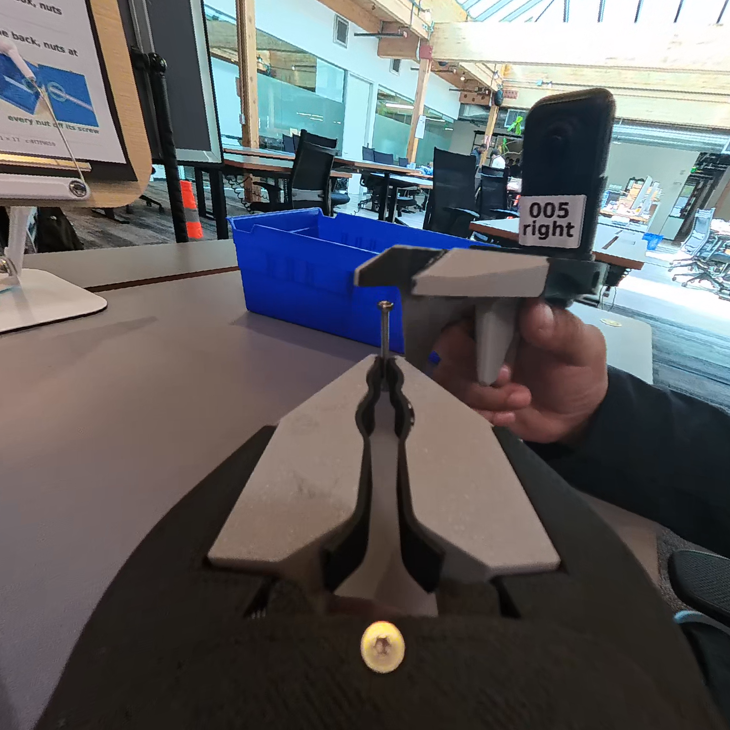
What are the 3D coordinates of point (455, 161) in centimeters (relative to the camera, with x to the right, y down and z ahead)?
(61.7, -132.2, 250.1)

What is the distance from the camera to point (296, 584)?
6.2cm

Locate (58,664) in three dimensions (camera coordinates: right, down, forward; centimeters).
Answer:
(-11.5, 11.4, 13.8)

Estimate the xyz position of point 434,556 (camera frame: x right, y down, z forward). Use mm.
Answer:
(14, 37, 66)

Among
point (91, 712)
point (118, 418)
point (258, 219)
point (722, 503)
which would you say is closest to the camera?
point (91, 712)

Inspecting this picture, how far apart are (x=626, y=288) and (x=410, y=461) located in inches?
206.85

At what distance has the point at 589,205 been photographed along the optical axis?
0.208 meters

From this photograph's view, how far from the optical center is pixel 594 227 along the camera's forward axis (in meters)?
0.215

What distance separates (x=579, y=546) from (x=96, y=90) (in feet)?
1.518

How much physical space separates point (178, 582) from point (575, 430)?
0.844 ft

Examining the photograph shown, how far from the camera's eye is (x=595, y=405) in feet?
0.766

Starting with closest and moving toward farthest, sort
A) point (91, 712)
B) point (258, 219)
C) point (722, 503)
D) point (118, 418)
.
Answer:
point (91, 712), point (722, 503), point (118, 418), point (258, 219)

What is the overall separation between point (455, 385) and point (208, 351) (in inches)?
9.81

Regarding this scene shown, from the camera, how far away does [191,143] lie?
83.9cm

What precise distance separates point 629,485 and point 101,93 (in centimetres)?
51.7

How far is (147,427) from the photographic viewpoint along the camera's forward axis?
0.260 m

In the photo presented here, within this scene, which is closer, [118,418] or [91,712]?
[91,712]

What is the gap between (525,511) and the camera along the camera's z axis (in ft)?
0.228

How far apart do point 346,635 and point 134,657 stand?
30 millimetres

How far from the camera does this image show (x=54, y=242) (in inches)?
76.04

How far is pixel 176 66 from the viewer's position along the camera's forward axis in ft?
2.557

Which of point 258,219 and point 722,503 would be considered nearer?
point 722,503

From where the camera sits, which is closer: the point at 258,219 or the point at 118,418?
the point at 118,418
